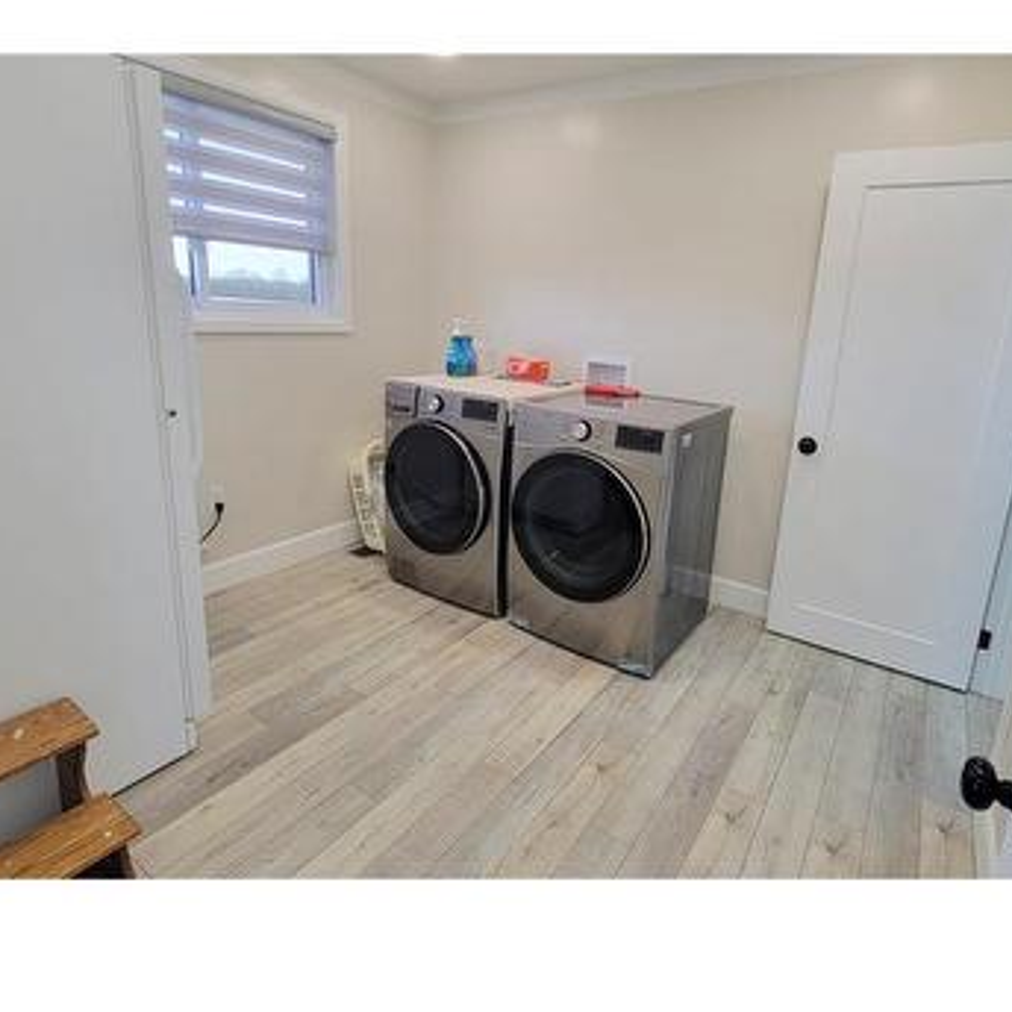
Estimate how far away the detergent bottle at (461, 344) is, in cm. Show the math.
Edge pixels: (461, 318), (461, 377)
Actual size ≈ 29.9 cm
Apparent size = 377 - 318 = 59 px
Focal length ≈ 590 px
Distance from the camera = focal length · actual size / apparent size = 590 · 29.9 / 59 = 299.0 cm
